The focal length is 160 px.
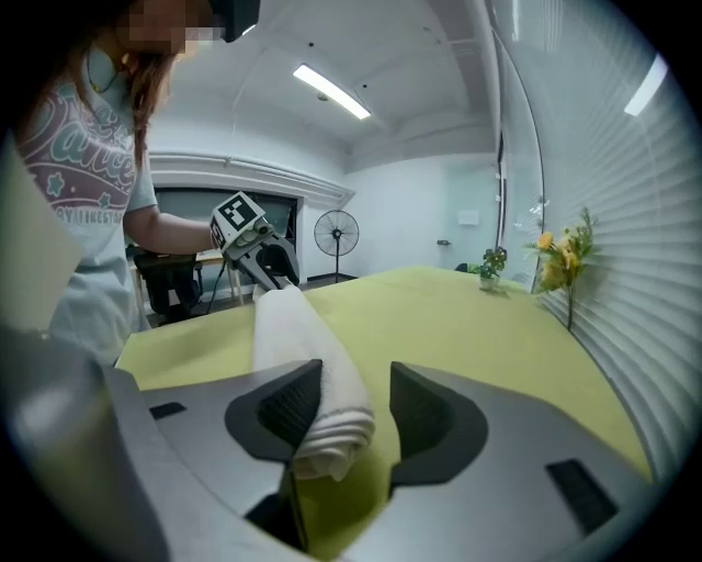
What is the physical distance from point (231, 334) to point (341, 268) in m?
3.768

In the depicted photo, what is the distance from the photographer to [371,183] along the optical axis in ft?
10.276

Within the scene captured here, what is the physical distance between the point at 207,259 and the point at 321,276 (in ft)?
8.244

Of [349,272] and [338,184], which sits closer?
[338,184]

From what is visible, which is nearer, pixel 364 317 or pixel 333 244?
pixel 364 317

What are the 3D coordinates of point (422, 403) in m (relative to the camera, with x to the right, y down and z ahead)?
(0.033, 0.059, 0.066)

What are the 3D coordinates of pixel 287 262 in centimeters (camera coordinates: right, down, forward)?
(-13.3, -3.6, 31.3)

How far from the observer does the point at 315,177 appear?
2.705 m

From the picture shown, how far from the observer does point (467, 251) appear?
86.22 inches

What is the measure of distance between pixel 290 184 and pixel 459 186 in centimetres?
284.4

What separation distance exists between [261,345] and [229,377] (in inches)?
2.02

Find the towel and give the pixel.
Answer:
(291,330)

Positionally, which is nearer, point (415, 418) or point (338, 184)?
point (415, 418)

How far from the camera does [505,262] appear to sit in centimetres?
50.6

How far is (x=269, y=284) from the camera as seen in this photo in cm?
27.2

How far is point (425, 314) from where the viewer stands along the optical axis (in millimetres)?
297

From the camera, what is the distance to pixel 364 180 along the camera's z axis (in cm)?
321.9

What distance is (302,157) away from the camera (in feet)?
8.715
